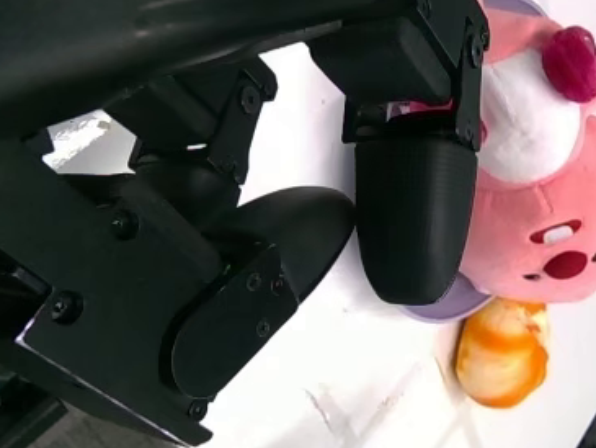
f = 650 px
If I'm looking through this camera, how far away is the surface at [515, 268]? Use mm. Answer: About 332 mm.
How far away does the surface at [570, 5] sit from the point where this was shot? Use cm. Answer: About 43.1 cm.
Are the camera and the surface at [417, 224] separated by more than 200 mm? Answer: No.
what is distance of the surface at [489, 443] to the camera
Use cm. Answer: About 54.9 cm.
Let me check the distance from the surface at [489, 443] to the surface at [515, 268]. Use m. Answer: About 0.276 m.
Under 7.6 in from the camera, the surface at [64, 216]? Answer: Yes.
